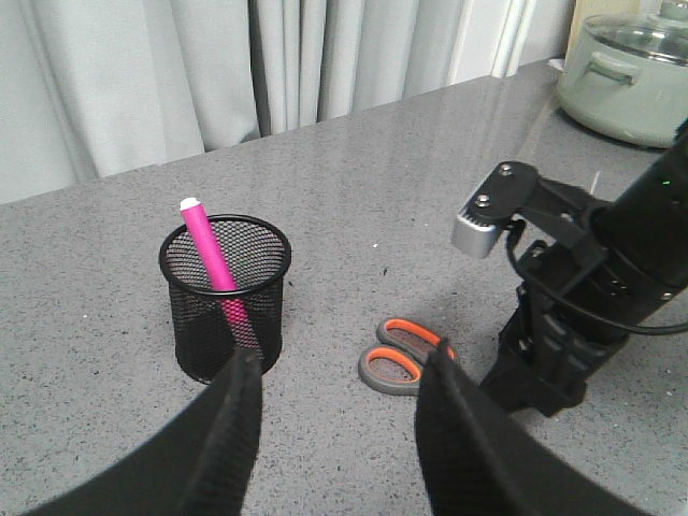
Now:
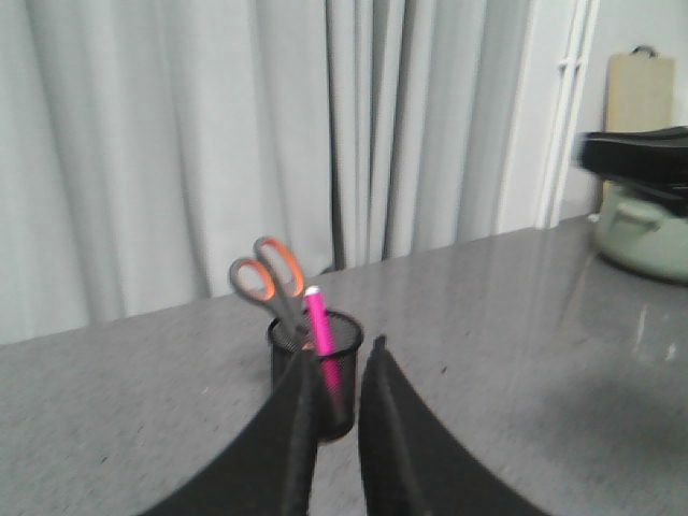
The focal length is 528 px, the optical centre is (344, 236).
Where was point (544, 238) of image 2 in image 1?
[500, 88]
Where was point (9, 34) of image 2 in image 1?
out of view
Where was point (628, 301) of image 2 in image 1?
[589, 171]
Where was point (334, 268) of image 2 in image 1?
[259, 134]
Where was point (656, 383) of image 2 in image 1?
hidden
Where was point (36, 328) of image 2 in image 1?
out of view
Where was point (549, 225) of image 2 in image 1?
[507, 73]
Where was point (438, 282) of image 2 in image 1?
[380, 151]
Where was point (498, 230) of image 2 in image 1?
[451, 81]
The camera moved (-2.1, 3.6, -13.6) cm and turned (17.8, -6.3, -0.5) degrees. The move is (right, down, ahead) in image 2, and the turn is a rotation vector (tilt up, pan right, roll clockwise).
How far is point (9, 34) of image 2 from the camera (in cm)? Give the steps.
Match in image 1: out of view, so can't triangulate
Depth ≈ 51.2 cm
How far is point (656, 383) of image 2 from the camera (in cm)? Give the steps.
Match in image 1: hidden, so can't triangulate
Depth ≈ 61.5 cm
